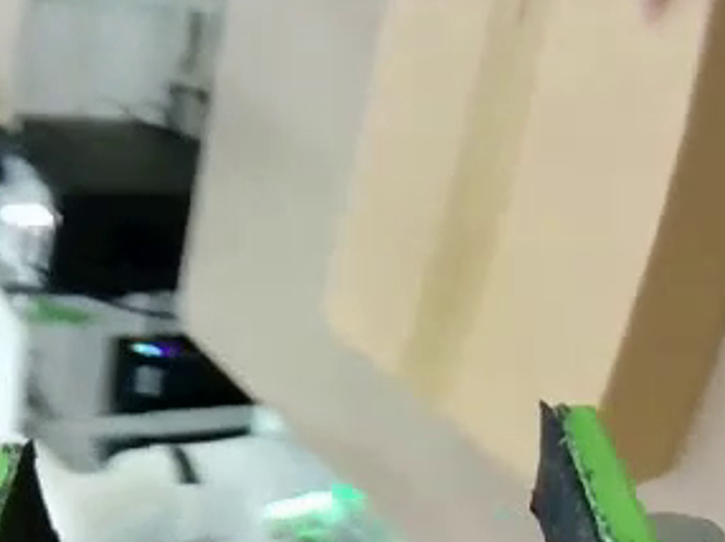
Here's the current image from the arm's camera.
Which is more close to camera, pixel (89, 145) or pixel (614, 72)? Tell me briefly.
Pixel (614, 72), by the look of it.

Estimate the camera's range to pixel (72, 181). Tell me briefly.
Depth: 1909 millimetres.

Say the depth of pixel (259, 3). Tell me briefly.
Somewhere near 936 millimetres.

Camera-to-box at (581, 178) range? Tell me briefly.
Looks like 468 millimetres.

